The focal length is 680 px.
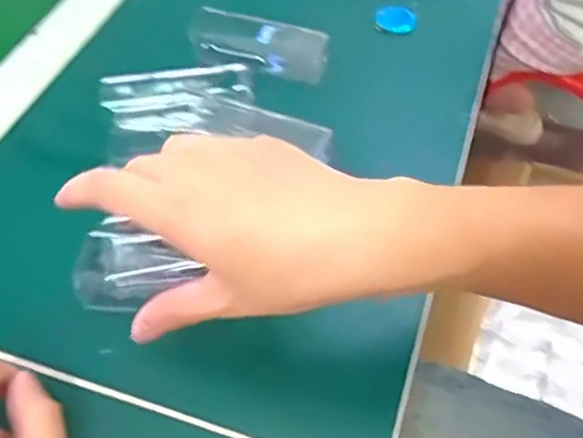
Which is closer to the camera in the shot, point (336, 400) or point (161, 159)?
point (161, 159)

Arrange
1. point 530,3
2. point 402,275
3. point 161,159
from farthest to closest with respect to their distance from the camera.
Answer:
point 530,3
point 161,159
point 402,275

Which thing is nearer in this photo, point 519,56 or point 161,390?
point 161,390

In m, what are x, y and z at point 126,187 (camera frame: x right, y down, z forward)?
(-0.075, -0.015, 0.315)

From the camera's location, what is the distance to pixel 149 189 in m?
0.31

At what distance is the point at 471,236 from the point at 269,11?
1.454 feet

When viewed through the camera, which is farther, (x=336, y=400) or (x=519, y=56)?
(x=519, y=56)

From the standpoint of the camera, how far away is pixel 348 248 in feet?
0.95

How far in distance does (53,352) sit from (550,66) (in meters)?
0.76

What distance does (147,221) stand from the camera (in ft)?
1.00

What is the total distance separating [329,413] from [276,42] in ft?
0.85

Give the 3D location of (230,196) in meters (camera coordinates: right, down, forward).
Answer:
(-0.026, -0.010, 0.295)

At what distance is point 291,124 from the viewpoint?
1.297ft

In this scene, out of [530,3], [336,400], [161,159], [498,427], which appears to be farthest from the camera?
[530,3]

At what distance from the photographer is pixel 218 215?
0.29 m

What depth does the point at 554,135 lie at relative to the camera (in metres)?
1.48

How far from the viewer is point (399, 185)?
0.997 ft

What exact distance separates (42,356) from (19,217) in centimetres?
9.8

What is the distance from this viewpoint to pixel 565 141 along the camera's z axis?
4.852ft

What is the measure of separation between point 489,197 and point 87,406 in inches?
8.83

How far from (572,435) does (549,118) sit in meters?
1.08

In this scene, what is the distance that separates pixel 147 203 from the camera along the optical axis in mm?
302

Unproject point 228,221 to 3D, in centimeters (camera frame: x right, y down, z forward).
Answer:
(-2.7, 0.0, 29.5)
